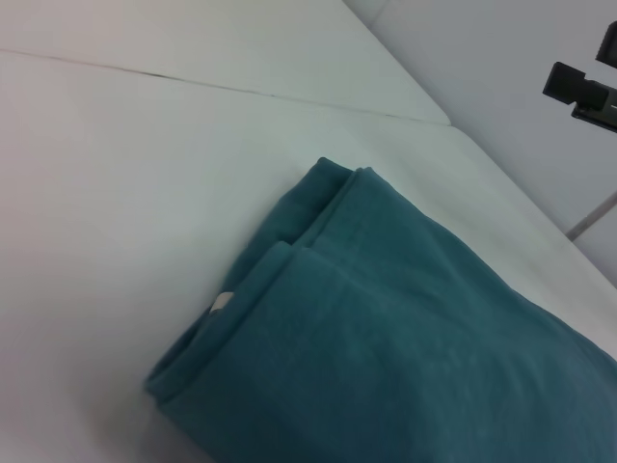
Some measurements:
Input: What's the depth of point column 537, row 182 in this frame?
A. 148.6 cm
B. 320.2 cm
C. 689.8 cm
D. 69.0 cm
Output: D. 69.0 cm
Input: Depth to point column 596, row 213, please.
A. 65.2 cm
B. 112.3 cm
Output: A. 65.2 cm
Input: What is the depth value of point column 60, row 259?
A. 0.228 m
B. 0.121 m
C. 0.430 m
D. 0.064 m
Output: A. 0.228 m
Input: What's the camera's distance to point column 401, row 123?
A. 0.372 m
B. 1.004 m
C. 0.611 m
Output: C. 0.611 m
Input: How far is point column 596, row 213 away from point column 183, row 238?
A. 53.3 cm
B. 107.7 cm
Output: A. 53.3 cm
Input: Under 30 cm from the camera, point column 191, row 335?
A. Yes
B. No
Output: A. Yes
